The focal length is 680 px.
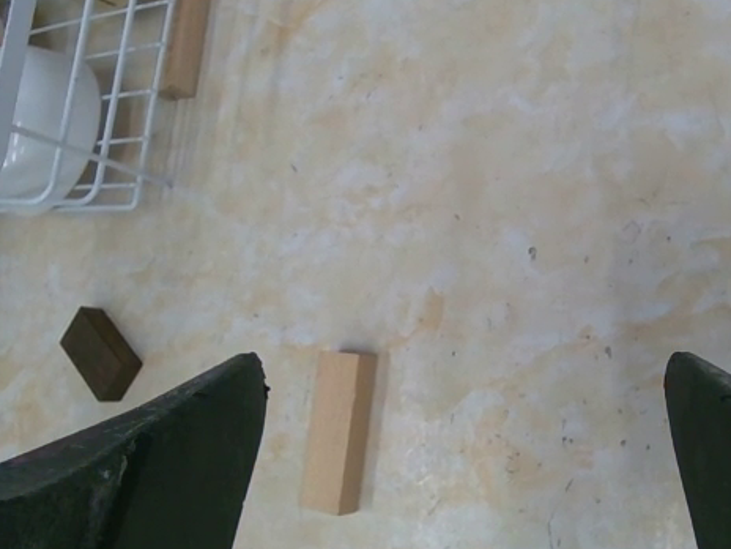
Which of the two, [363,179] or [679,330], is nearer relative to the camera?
[679,330]

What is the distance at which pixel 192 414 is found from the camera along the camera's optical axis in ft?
0.378

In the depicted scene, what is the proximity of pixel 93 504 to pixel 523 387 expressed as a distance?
0.229 m

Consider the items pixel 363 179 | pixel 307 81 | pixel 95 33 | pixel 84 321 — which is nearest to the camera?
pixel 363 179

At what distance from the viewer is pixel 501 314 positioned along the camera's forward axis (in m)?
0.304

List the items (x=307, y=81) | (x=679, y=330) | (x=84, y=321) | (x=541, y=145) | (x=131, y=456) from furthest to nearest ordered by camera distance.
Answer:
(x=84, y=321) > (x=307, y=81) > (x=541, y=145) > (x=679, y=330) > (x=131, y=456)

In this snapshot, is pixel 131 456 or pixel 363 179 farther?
pixel 363 179

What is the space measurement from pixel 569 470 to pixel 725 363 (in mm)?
77

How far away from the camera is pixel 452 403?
0.311 m

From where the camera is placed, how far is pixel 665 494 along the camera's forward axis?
24.9 centimetres

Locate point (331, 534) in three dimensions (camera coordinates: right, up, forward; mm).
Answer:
(-15, -126, 338)

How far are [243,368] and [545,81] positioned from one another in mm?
230

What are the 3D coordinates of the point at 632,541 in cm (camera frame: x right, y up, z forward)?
(10.4, -10.5, 25.3)

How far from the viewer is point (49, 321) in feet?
1.665

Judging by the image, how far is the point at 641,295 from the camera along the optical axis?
0.876 feet

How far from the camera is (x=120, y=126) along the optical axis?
49.6cm

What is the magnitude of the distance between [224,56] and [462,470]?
0.299 m

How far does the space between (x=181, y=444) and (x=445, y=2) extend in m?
0.303

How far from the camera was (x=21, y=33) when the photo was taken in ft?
1.179

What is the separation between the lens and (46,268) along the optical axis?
521mm

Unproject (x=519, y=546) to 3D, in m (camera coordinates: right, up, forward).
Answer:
(0.065, -0.115, 0.281)

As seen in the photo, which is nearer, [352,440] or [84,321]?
[352,440]

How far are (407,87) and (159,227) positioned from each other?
0.191 m
